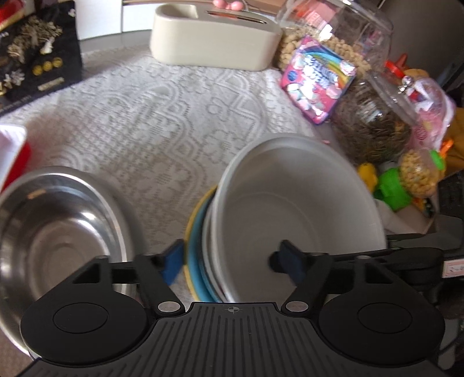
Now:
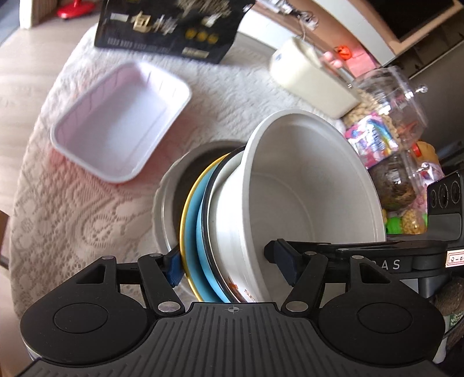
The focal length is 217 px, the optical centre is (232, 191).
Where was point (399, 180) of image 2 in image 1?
[379, 113]
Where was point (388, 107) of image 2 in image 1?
[327, 28]
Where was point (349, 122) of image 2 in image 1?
[283, 66]
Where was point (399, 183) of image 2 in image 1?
[379, 117]
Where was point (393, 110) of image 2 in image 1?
[335, 28]
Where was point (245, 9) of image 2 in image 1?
[73, 15]
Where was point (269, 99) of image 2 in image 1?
[146, 85]
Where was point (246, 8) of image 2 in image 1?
[73, 14]
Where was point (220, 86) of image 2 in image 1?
[80, 103]
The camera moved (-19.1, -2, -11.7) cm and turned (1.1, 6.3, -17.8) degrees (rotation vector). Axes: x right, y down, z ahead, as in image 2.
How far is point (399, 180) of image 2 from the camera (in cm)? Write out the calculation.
In image 1: (379, 113)
Lens distortion: too large to triangulate
Estimated depth ~ 43.4 cm
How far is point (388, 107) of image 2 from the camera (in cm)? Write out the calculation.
In image 1: (327, 28)
Lens distortion: too large to triangulate
Estimated depth ~ 46.4 cm
